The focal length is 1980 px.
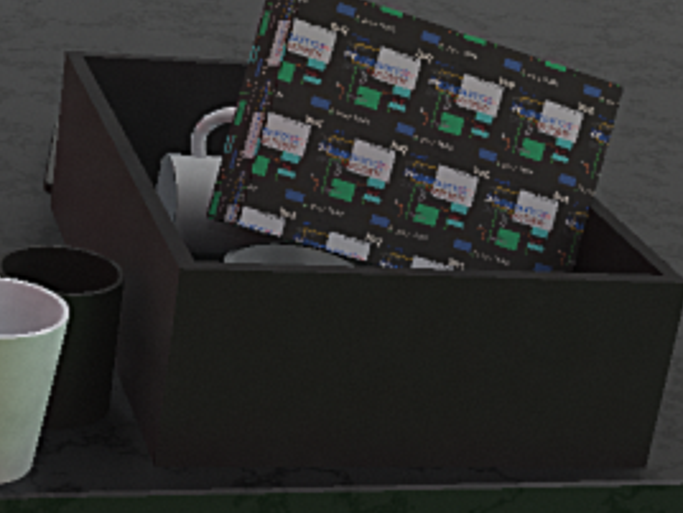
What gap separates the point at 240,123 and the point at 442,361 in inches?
7.99

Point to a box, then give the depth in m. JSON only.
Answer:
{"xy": [409, 141], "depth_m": 1.204}

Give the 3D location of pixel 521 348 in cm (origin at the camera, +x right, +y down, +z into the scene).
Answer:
(10.2, 5.2, 113.4)

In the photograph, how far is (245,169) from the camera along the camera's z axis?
1179 millimetres

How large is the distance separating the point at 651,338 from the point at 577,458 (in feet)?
0.275

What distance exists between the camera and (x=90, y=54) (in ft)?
4.612

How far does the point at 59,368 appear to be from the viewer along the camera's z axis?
1.106 m

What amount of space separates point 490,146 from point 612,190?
0.475 metres

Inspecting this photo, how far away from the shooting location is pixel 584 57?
6.825ft

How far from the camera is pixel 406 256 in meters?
1.209

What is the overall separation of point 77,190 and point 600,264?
36.1 centimetres

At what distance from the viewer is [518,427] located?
1.155 meters

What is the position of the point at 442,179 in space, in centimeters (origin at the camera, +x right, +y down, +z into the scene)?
(6.1, -4.7, 121.4)

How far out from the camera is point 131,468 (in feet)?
3.581

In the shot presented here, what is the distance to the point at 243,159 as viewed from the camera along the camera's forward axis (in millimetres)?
1188
